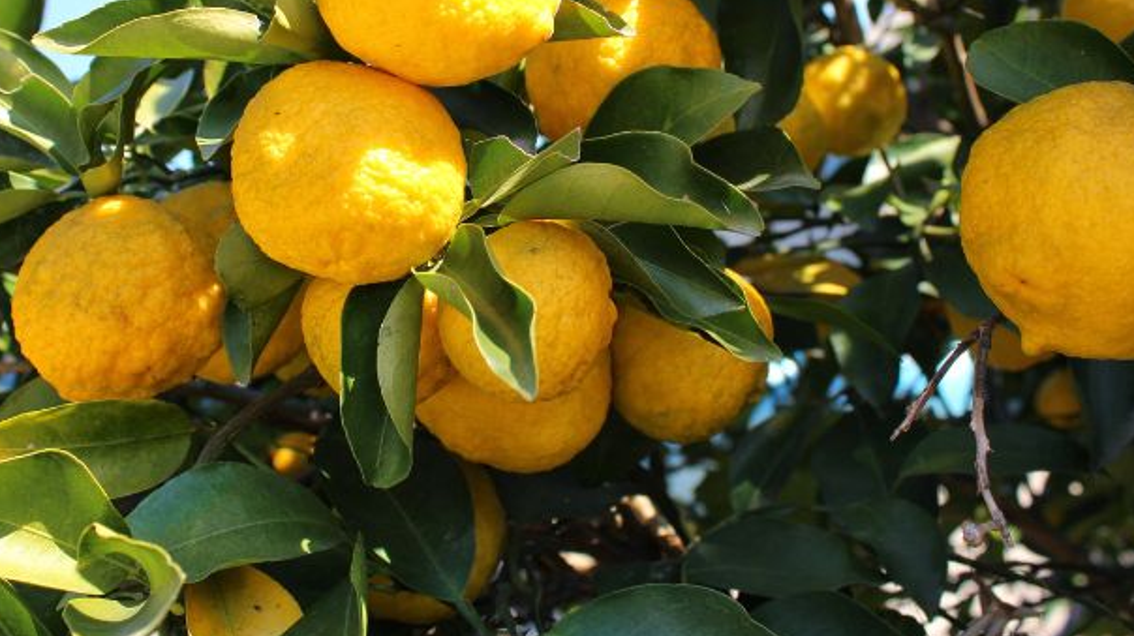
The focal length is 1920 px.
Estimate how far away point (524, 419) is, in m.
0.591
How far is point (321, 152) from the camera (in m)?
0.518
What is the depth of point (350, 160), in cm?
51.6
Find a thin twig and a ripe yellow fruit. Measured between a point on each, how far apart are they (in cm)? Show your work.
Thin twig: at (982, 439), depth ≈ 50.2 cm
Ripe yellow fruit: at (1091, 216), depth ≈ 50.9 cm
Difference in the image plane ≈ 6.6 cm
Depth difference = 50.9 − 50.2 = 0.7 cm
Total distance = √(difference in the image plane² + depth difference²) = √(6.6² + 0.7²) = 6.6 cm
